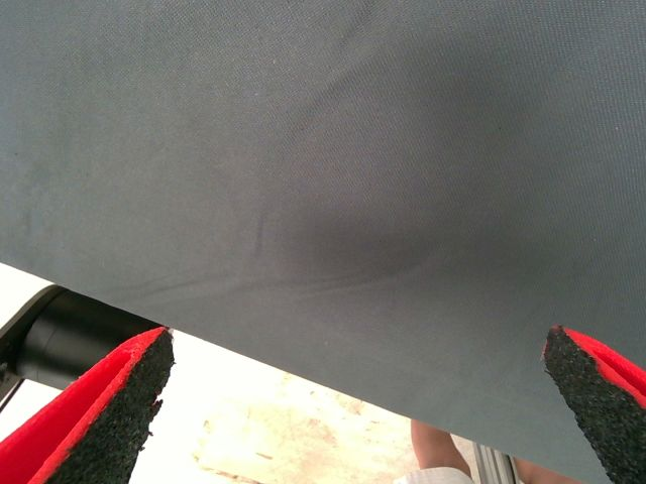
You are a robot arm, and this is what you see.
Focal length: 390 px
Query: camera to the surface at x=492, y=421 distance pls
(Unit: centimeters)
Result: approx. 25.5 cm
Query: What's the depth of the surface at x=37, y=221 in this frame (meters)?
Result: approx. 0.203 m
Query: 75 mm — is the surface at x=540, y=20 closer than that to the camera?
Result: no
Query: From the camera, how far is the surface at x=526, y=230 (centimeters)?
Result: approx. 17.7 cm
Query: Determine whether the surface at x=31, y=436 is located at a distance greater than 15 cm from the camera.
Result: no
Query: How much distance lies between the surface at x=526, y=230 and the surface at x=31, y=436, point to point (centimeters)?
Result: approx. 18.5 cm
